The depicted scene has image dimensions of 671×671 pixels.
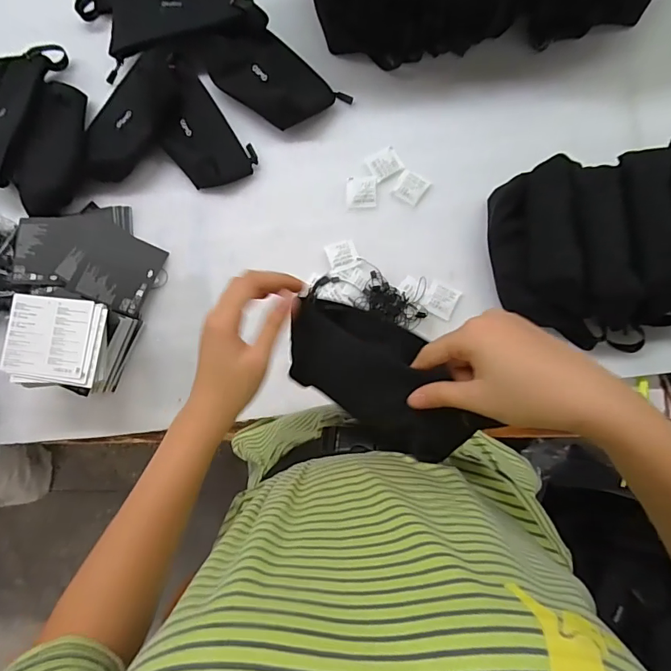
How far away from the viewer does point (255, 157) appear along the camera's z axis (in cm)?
59.7

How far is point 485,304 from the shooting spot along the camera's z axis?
1.766 feet

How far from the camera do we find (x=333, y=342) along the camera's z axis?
0.391 meters

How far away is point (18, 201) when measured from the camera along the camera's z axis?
23.74 inches

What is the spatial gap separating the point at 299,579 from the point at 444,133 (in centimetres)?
55.4

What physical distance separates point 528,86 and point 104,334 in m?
0.617

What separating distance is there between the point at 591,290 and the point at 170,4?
0.653m

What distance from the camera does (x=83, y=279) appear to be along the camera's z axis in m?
0.558

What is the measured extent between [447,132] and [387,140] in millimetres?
80

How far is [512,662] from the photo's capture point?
7.29 inches

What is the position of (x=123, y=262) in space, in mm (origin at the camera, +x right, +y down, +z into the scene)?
(-274, -94, 568)

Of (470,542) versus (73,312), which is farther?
(73,312)

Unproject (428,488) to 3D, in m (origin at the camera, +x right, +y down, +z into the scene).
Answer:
(0.065, 0.107, 0.308)

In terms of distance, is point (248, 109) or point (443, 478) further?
point (248, 109)

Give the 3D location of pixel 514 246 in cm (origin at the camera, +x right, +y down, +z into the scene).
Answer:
(21.2, -10.5, 51.9)

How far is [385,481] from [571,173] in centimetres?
41.3

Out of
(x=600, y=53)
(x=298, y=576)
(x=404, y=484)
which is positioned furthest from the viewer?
(x=600, y=53)

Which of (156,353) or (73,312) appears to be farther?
(156,353)

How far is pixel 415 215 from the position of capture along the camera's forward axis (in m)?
0.573

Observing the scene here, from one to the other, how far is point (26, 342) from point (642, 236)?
69.3cm

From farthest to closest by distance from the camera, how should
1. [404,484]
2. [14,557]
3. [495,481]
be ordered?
[14,557] > [495,481] > [404,484]

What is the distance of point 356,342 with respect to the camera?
0.383 m

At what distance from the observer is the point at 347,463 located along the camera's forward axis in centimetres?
35.2
